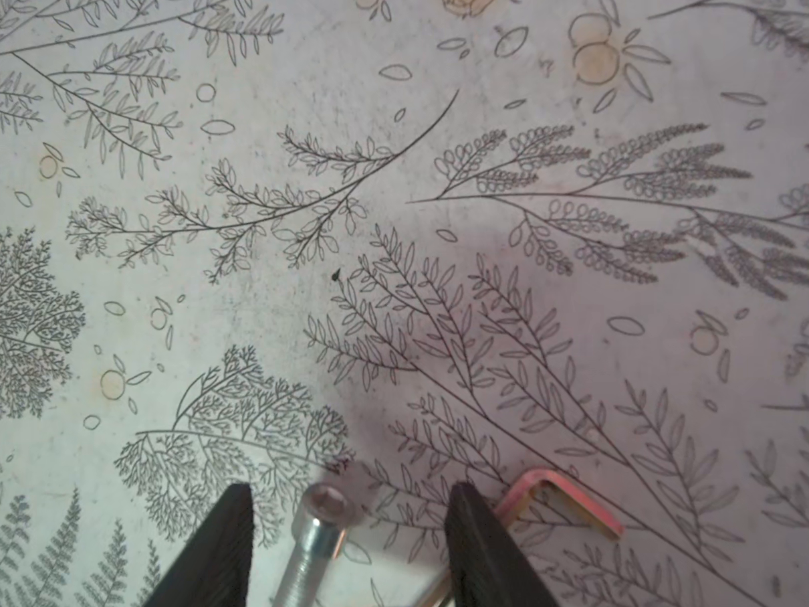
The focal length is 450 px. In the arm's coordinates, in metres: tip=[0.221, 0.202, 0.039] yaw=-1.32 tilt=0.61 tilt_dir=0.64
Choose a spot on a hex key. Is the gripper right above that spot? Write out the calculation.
Hex key: at (583, 507)
Going straight down, the gripper lands at: (373, 462)
Error right in the picture ≈ 0.051 m
Error up in the picture ≈ -0.004 m
Picture right, in the arm's axes = (cos(yaw), sin(yaw)) = (cos(-1.32), sin(-1.32)) = (0.248, -0.969)
Picture up, in the arm's axes = (-sin(yaw), cos(yaw)) = (0.969, 0.248)
Move = error right × picture right + error up × picture up = 0.051 × (0.248, -0.969) + (-0.004) × (0.969, 0.248) = (0.009, -0.050) m
Target = tip + move = (0.221, 0.202) + (0.009, -0.050) = (0.230, 0.152) m
Length of the move = √(0.009² + (-0.050)²) = 0.051 m
Lined up (within 0.02 m)? 0.051 ≥ 0.02, so no
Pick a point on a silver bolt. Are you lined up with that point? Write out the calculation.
Silver bolt: at (309, 551)
Going straight down, the gripper lands at: (373, 462)
Error right in the picture ≈ -0.015 m
Error up in the picture ≈ -0.018 m
Picture right, in the arm's axes = (cos(yaw), sin(yaw)) = (cos(-1.32), sin(-1.32)) = (0.248, -0.969)
Picture up, in the arm's axes = (-sin(yaw), cos(yaw)) = (0.969, 0.248)
Move = error right × picture right + error up × picture up = -0.015 × (0.248, -0.969) + (-0.018) × (0.969, 0.248) = (-0.021, 0.010) m
Target = tip + move = (0.221, 0.202) + (-0.021, 0.010) = (0.200, 0.212) m
Length of the move = √((-0.021)² + 0.010²) = 0.023 m
Lined up (within 0.02 m)? 0.023 ≥ 0.02, so no
